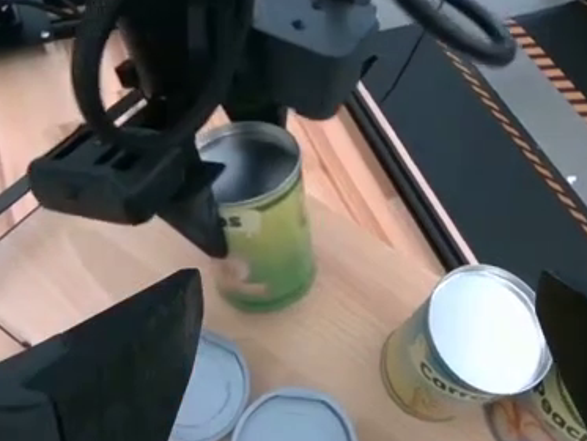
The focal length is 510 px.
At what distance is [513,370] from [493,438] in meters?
0.102

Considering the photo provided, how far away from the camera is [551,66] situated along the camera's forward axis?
6.470 feet

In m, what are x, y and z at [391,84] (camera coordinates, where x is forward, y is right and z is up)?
(1.834, 0.360, 0.501)

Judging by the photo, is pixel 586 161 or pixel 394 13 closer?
pixel 586 161

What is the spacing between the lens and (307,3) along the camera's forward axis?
0.204 metres

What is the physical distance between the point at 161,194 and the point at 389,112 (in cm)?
165.7

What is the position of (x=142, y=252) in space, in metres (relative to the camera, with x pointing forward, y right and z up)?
(0.363, -0.104, -0.022)

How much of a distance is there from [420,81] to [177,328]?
1.916 meters

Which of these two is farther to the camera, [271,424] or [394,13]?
[394,13]

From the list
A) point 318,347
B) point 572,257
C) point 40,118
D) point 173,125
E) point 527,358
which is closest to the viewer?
point 173,125

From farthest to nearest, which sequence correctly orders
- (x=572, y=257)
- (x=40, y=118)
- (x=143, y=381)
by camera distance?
(x=572, y=257)
(x=40, y=118)
(x=143, y=381)

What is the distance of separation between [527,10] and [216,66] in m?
2.378

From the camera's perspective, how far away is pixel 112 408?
0.237ft

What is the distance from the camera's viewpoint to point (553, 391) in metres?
0.258

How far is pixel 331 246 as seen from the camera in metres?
0.382

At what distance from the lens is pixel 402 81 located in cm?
185.0

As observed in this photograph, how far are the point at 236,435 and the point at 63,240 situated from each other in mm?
189

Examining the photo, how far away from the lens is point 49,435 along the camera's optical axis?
0.059 m

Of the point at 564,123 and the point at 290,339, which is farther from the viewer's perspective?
the point at 564,123

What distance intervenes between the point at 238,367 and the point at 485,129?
1688 mm

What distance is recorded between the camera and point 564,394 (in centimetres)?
25.0

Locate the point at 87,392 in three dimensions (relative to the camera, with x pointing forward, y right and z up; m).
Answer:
(0.066, -0.025, -0.021)

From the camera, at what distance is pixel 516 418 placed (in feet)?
0.961
